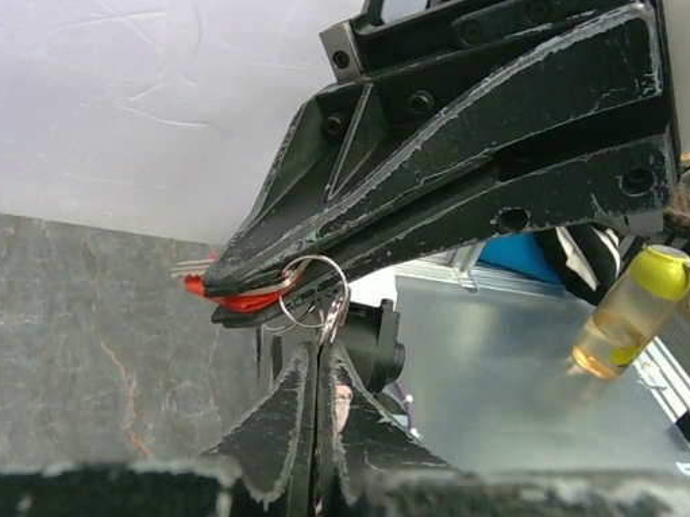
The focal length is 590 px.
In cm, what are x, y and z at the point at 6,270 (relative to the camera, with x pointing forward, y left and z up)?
(59.2, 35.3, -1.3)

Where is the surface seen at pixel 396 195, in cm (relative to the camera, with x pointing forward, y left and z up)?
(14.9, -1.3, 1.6)

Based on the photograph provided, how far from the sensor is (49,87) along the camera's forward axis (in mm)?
630

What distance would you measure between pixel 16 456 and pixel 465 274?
602 millimetres

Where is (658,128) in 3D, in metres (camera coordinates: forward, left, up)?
(0.148, -0.078, 0.032)

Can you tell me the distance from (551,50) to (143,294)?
0.56 meters

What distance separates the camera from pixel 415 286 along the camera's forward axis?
78.4 centimetres

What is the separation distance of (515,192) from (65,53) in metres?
0.60

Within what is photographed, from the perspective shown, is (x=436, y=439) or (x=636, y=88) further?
(x=436, y=439)

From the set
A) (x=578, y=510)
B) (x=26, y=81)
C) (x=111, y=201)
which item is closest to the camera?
(x=578, y=510)

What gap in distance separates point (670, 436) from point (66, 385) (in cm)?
66.3

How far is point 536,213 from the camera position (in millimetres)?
160

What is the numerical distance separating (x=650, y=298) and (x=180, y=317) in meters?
0.53

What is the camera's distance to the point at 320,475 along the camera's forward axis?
0.243 feet

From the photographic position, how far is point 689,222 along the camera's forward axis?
176.8cm

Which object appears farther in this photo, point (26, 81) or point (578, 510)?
point (26, 81)

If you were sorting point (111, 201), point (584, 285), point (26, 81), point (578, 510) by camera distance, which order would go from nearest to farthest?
point (578, 510)
point (26, 81)
point (111, 201)
point (584, 285)

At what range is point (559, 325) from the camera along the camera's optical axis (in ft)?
2.66

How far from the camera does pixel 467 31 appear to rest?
6.47 inches

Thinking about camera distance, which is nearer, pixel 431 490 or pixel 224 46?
pixel 431 490

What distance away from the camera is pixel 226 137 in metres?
0.70

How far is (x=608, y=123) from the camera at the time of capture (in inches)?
5.90

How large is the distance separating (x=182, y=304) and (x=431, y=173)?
526 millimetres
